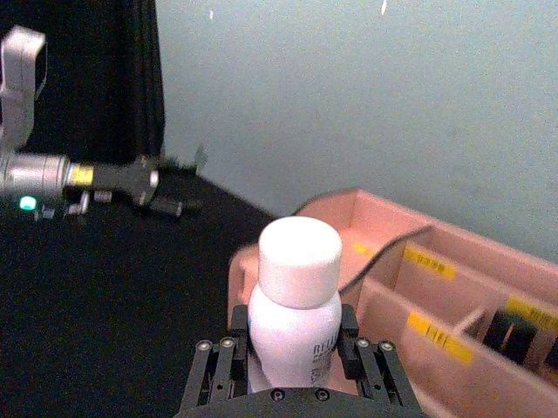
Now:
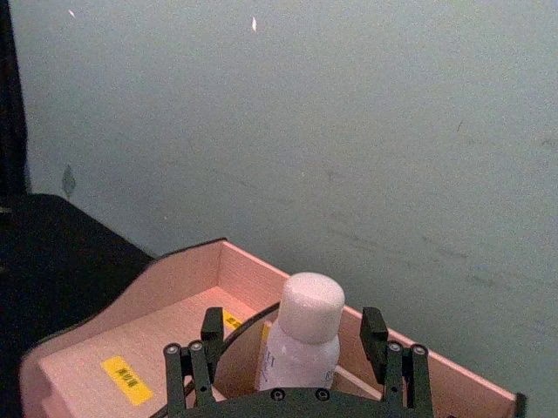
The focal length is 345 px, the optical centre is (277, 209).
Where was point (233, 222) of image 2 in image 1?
[354, 182]
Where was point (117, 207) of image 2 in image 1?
[243, 176]
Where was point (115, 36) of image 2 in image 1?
[249, 29]
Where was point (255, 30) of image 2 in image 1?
[384, 12]
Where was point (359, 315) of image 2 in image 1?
[483, 244]
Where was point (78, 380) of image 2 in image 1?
hidden
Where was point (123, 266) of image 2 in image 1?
[254, 221]
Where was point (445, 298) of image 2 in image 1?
out of view
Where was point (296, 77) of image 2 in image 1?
[422, 51]
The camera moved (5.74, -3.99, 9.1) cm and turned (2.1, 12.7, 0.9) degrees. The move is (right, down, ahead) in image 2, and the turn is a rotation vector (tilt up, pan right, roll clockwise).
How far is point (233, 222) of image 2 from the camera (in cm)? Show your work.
Match in image 1: (354, 182)
Lens distortion: small
Corrected for the turn = (354, 182) rotated by (-2.1, -12.7, -0.9) degrees = (276, 195)
Disparity in x = 276 - 233 = 43 px
Pixels from centre = 276 - 277 = -1 px
Depth = (focal length * move right - pixels from centre * move ahead) / disparity = (345 * 5.74 - (-1) * 9.1) / 43 = (1980.3 - (-9.1)) / 43 = 1989.4 / 43 = 46.3 cm
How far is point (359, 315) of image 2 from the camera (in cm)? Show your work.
Match in image 1: (483, 244)
Lens distortion: small
Corrected for the turn = (483, 244) rotated by (-2.1, -12.7, -0.9) degrees = (391, 250)
Disparity in y = 250 - 315 = -65 px
Pixels from centre = 250 - 209 = 41 px
Depth = (focal length * move down - pixels from centre * move ahead) / disparity = (345 * (-3.99) - 41 * 9.1) / (-65) = (-1376.55 - 373.1) / (-65) = -1749.65 / (-65) = 26.9 cm
